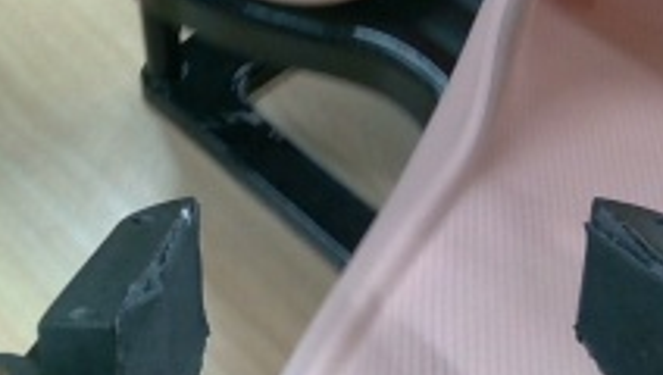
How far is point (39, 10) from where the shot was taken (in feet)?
1.15

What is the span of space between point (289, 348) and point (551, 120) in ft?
0.43

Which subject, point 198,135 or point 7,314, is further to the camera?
point 198,135

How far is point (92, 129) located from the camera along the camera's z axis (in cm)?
31.1

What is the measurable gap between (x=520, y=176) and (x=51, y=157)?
208 mm

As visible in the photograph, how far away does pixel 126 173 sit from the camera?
299mm

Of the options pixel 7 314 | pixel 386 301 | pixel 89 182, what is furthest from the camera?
pixel 89 182

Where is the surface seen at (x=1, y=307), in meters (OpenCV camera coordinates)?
(-0.126, 0.046, 0.258)

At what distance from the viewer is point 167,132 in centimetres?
31.4

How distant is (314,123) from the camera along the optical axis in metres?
0.33

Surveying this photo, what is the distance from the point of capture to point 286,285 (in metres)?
0.28

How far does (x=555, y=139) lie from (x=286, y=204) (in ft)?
0.42

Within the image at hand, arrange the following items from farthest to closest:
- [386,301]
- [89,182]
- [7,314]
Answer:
[89,182], [7,314], [386,301]

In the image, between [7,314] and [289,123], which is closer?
[7,314]

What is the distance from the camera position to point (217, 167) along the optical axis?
306 millimetres

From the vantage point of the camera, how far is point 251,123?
0.31 meters

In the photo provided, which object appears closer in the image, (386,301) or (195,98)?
(386,301)

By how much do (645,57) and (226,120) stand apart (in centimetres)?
17.8

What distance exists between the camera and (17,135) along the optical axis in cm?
30.4

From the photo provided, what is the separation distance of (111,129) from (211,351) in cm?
11.8

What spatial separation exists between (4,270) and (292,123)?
13.9 cm

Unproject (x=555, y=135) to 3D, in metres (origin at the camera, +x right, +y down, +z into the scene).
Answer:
(0.062, -0.014, 0.190)

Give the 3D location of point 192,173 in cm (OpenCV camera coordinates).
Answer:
(-6.2, -0.6, 30.2)
